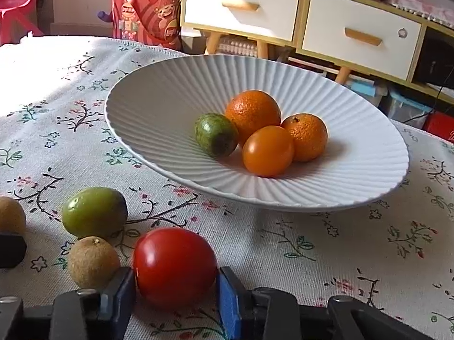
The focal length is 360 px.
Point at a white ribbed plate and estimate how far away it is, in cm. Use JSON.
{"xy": [154, 105], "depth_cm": 25.5}
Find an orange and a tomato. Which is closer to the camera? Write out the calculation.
Orange: at (309, 133), depth ≈ 22.5 cm
Tomato: at (173, 262), depth ≈ 12.9 cm
Compare the depths: 12.9 < 22.5
Closer: tomato
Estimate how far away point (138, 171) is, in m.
0.230
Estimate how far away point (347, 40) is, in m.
0.923
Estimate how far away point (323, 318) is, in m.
0.083
